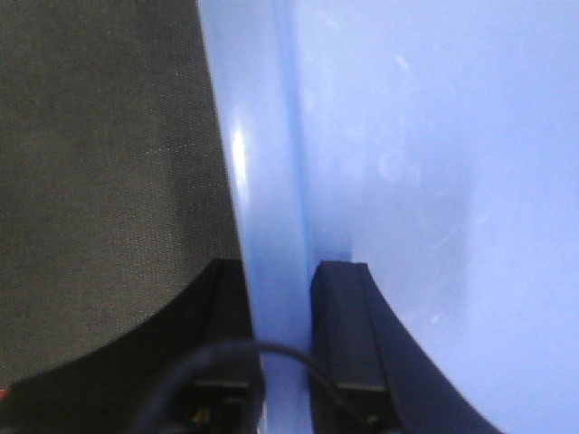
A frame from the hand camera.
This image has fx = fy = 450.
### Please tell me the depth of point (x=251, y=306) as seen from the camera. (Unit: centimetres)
about 8.8 centimetres

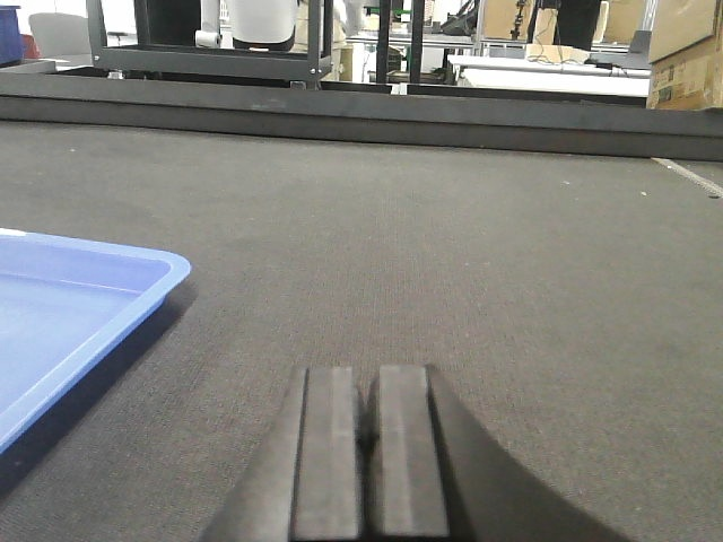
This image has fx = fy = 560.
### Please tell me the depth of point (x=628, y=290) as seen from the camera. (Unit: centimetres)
about 48.2 centimetres

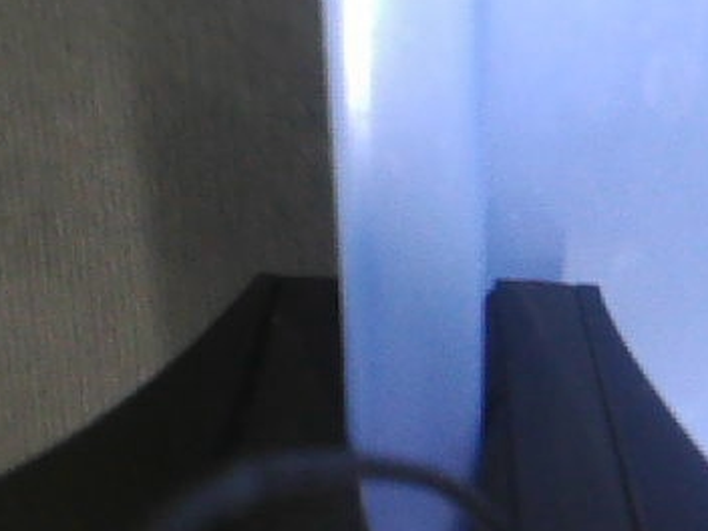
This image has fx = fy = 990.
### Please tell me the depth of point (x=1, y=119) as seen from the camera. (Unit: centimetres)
about 23.3 centimetres

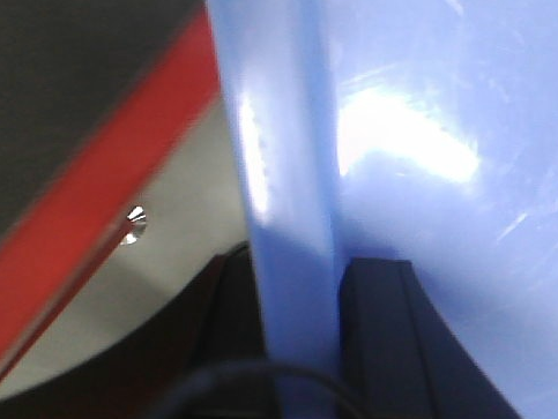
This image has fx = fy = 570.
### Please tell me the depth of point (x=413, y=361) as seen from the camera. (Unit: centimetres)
about 8.1 centimetres

